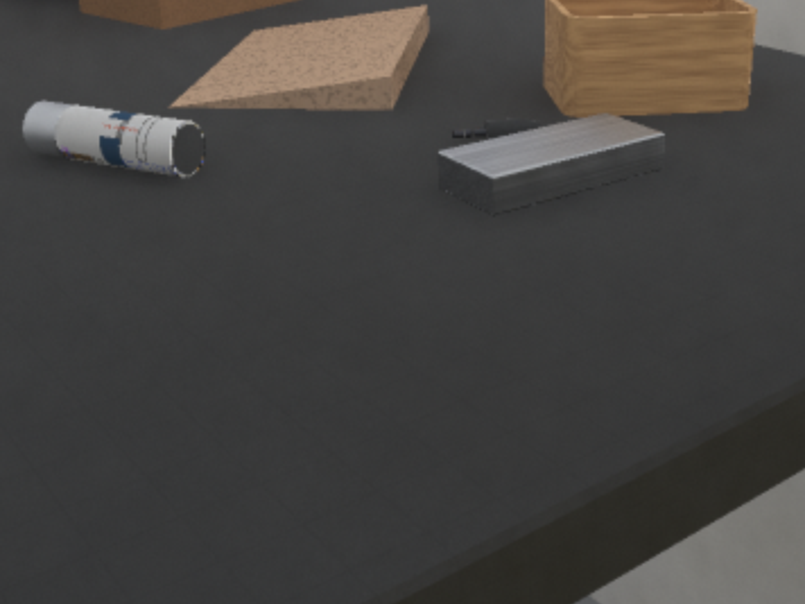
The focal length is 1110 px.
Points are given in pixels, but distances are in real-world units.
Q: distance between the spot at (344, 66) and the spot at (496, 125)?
0.109 m
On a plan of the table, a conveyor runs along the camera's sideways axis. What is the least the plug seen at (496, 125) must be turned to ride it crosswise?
85 deg
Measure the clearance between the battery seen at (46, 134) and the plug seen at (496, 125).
0.097 m
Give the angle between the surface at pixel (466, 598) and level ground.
90 deg
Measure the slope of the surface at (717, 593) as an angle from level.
90 deg
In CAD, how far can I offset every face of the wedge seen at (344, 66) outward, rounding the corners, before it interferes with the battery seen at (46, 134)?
0.061 m
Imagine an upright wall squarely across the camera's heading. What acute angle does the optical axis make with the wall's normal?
26 deg
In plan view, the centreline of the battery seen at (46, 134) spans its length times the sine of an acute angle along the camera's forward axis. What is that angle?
28 deg
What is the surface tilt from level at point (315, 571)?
0 deg
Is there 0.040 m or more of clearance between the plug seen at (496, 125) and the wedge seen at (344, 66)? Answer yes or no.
Yes
